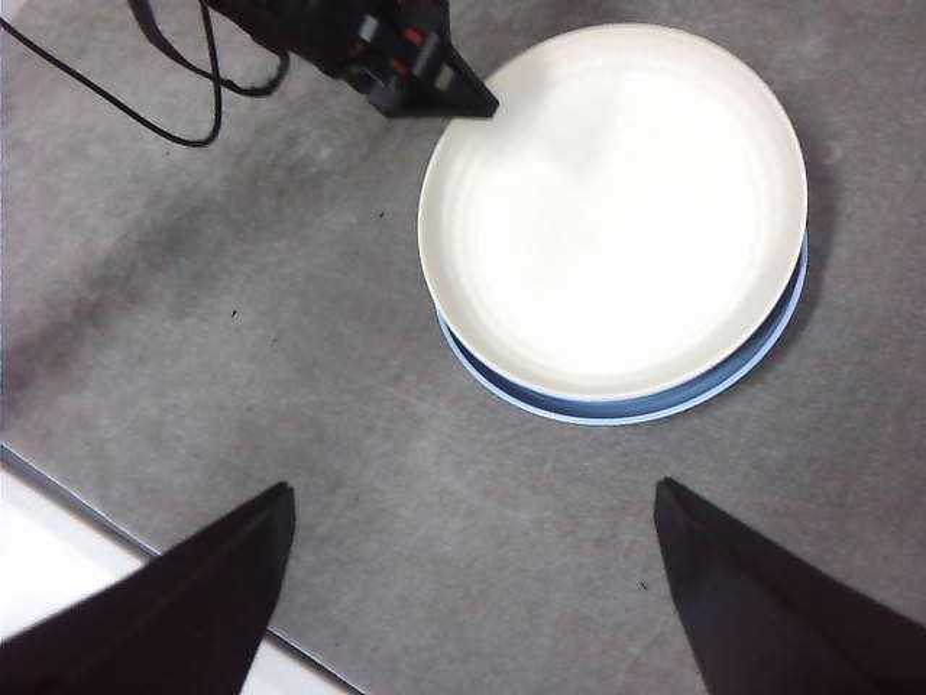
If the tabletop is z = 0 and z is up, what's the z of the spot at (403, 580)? 0.0 inches
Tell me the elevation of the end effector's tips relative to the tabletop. 8.6 inches
